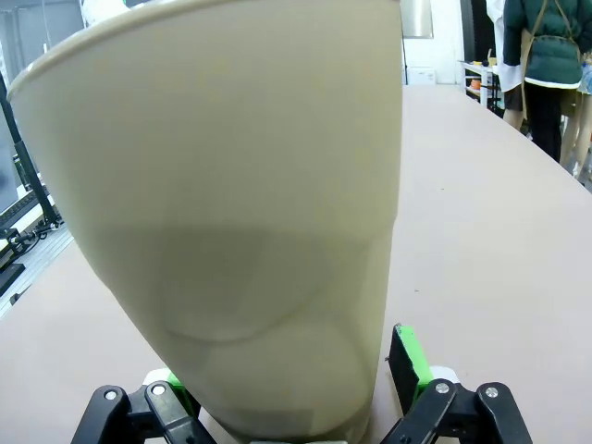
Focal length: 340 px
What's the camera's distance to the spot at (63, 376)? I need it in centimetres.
Roughly 17.3 cm from the viewpoint.
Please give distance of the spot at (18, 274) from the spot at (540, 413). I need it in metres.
Approximately 0.897 m.
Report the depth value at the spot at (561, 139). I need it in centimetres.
Its depth is about 155.2 cm.
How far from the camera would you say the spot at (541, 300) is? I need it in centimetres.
The camera is 17.0 cm from the spot at (541, 300).
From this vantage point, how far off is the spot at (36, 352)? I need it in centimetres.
Roughly 19.2 cm.
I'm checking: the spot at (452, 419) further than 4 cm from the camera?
Yes.
